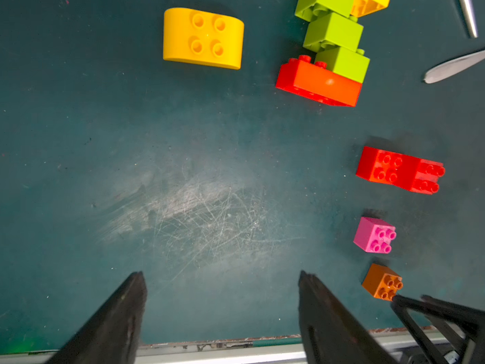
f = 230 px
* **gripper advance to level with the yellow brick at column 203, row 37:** 124 millimetres.
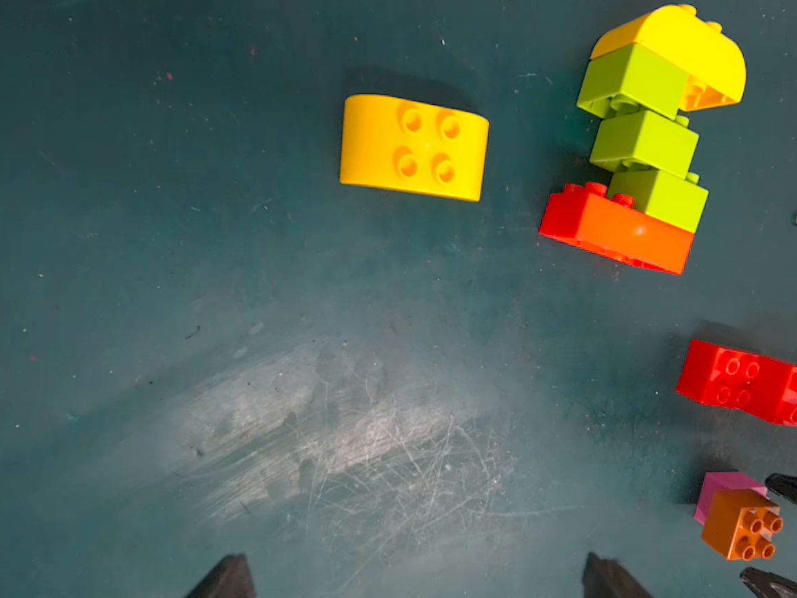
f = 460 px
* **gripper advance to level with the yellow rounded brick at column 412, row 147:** 132 millimetres.
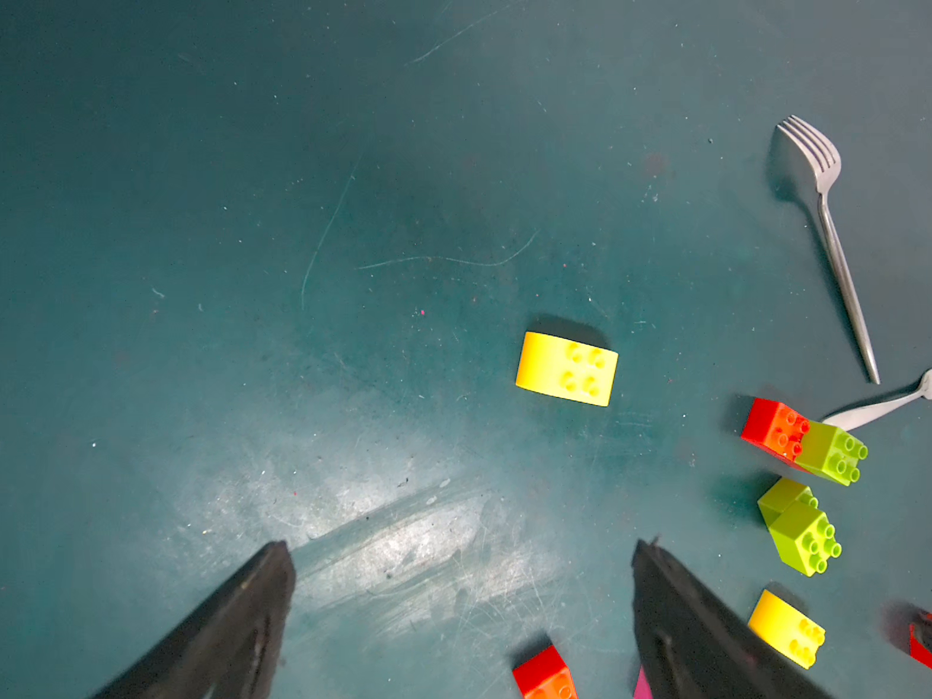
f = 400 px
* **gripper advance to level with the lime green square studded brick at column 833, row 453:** 150 millimetres.
